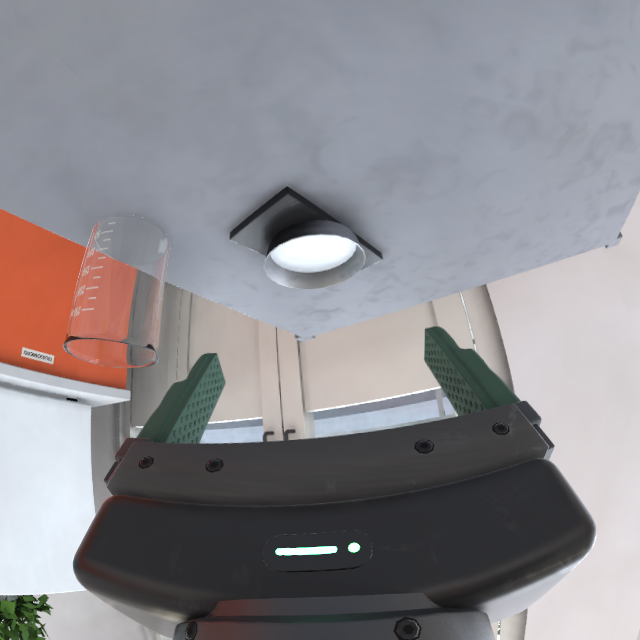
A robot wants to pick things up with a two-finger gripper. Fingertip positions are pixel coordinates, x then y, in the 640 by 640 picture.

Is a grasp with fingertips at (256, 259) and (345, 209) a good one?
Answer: Yes

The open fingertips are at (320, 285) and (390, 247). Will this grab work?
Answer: No

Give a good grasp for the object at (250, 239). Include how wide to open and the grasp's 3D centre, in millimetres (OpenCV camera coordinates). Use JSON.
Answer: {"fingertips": [[263, 259], [354, 214]], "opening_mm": 90, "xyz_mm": [-12, -65, 240]}

